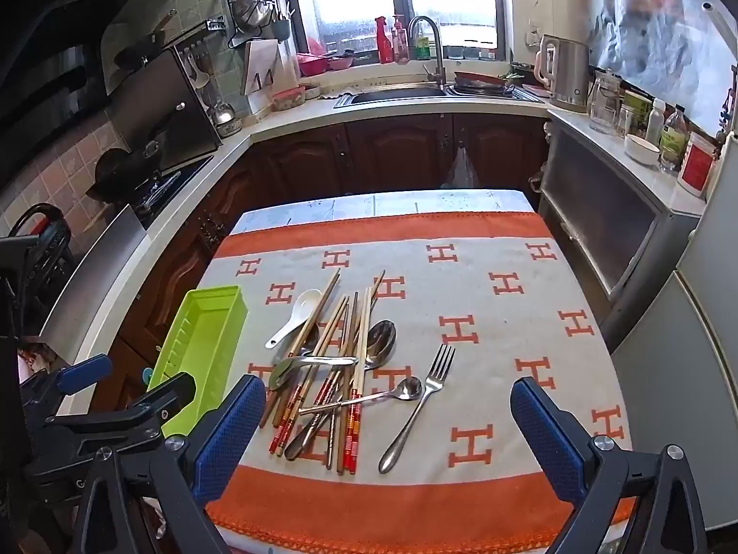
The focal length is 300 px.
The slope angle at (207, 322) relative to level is 3 degrees.
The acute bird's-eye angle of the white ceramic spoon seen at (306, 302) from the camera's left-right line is 64 degrees.
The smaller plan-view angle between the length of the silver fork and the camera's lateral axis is 59 degrees.
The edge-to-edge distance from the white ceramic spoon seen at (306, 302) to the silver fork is 18.6 centimeters.
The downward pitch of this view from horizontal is 44 degrees.
